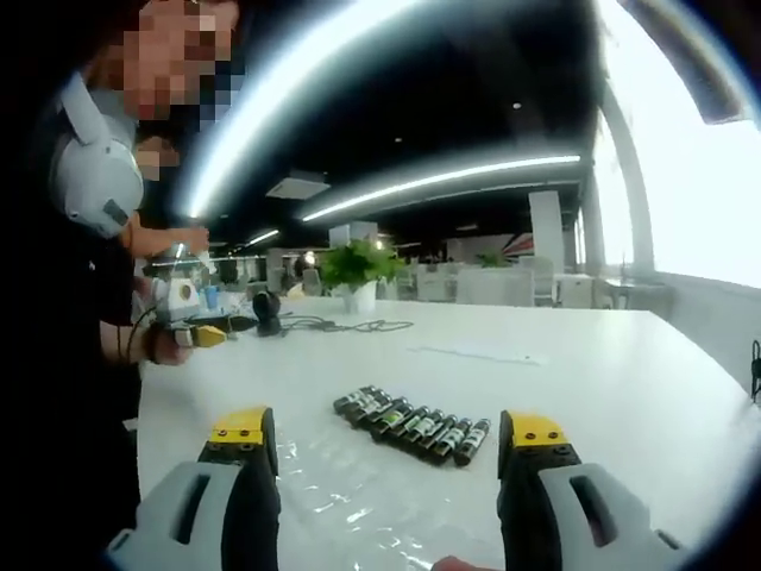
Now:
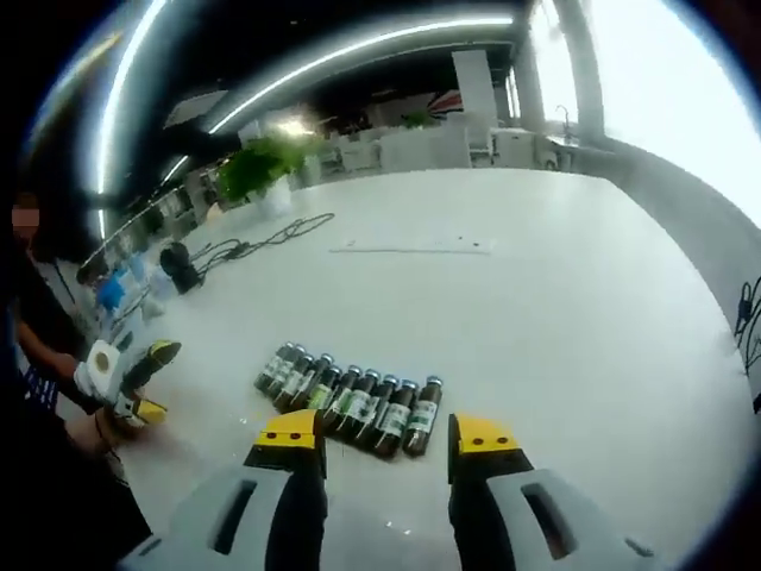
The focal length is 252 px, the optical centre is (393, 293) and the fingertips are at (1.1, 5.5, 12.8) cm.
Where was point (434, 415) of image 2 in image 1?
[482, 438]
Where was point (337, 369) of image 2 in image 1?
[410, 406]
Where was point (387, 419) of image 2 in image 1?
[445, 436]
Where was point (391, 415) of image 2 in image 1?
[450, 433]
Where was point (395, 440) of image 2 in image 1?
[449, 451]
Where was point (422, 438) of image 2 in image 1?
[471, 450]
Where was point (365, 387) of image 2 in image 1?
[432, 418]
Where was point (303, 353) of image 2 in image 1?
[383, 394]
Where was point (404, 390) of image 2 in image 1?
[462, 423]
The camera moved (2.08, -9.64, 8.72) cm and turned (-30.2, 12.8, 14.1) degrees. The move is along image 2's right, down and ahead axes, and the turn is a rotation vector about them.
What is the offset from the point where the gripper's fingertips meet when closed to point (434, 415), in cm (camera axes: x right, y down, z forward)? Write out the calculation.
Same point in image 1: (482, 438)
Lens distortion: too large to triangulate
Estimated depth: about 17.9 cm
Right of the camera: about 3.2 cm
Down from the camera: about 9.6 cm
From the fingertips = (right, down, depth) - fingertips = (3.2, 9.6, 17.9) - (1.1, 5.5, 12.8) = (2.1, 4.1, 5.1) cm
Between the fingers? no
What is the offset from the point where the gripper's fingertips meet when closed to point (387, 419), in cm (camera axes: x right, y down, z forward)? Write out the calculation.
Same point in image 1: (445, 436)
Lens distortion: significant, but it mostly cancels in the depth
Corrected for the turn = (445, 436) rotated by (30.2, -12.8, -14.1) degrees = (398, 282)
Disparity in y = 282 - 419 = -137 px
Pixels from centre = 282 - 293 = -11 px
Depth = (focal length * move down - pixels from centre * move ahead) / disparity = (252 * (-9.64) - (-11) * 8.72) / (-137) = (-2429.28 - (-95.92)) / (-137) = -2333.36 / (-137) = 17.0 cm
Right of the camera: about -0.5 cm
Down from the camera: about 9.3 cm
From the fingertips = (right, down, depth) - fingertips = (-0.5, 9.3, 17.0) - (1.1, 5.5, 12.8) = (-1.6, 3.8, 4.2) cm
Between the fingers? no
